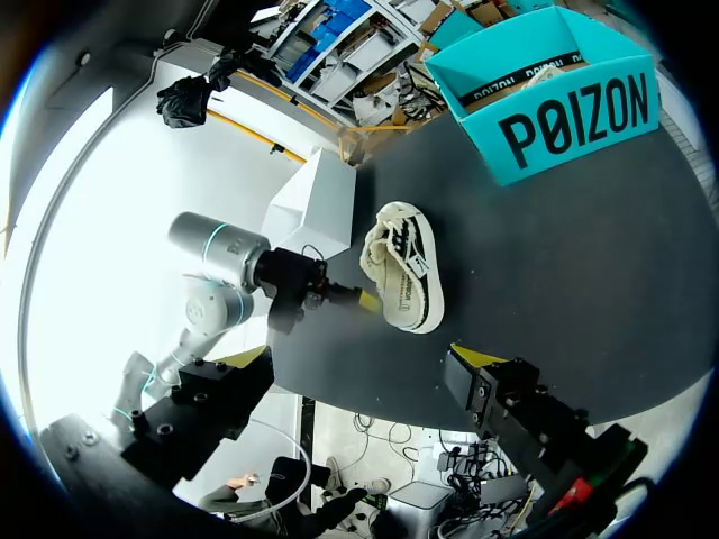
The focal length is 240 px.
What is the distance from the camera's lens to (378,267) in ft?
1.24

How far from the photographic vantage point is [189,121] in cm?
93.9

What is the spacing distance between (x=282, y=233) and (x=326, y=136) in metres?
1.77

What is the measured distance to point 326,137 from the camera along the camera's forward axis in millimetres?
2153

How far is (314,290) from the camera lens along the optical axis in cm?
33.4

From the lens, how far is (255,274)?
32.1 cm

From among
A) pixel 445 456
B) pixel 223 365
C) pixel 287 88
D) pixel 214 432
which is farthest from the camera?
pixel 287 88

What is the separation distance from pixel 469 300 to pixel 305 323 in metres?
0.47

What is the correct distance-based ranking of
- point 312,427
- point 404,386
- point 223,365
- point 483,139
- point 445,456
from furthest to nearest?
1. point 312,427
2. point 445,456
3. point 404,386
4. point 483,139
5. point 223,365

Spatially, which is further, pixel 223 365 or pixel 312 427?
pixel 312 427

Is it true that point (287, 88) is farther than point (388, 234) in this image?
Yes

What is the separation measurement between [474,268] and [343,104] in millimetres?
2675

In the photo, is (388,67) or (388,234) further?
(388,67)

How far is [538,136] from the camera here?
0.22m

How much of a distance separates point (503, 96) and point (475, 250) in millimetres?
382

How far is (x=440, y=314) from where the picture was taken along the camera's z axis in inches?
13.16

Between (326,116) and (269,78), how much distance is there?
81.4 cm

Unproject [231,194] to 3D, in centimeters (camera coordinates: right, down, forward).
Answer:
(-101.8, -57.4, 161.5)

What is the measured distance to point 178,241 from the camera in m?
0.30

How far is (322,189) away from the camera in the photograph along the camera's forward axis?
58.7 cm

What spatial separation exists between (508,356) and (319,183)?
559mm

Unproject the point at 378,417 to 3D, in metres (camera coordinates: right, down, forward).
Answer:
(0.031, 0.272, 0.367)

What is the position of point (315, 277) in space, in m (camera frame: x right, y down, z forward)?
(-0.063, 0.015, 0.325)
